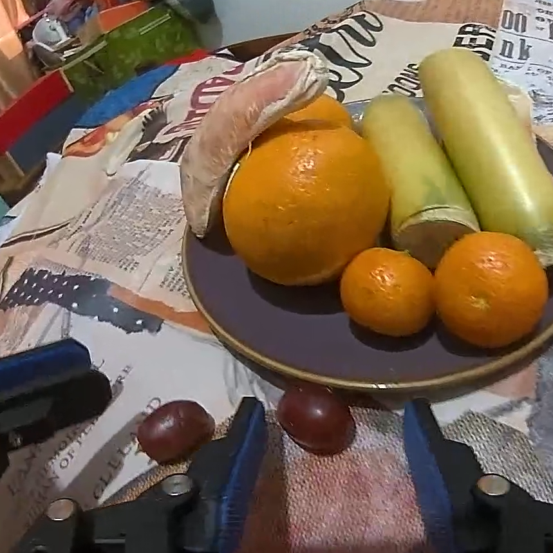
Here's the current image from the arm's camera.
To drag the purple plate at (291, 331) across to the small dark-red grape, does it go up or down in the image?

Down

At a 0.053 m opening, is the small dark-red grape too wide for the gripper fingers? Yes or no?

No

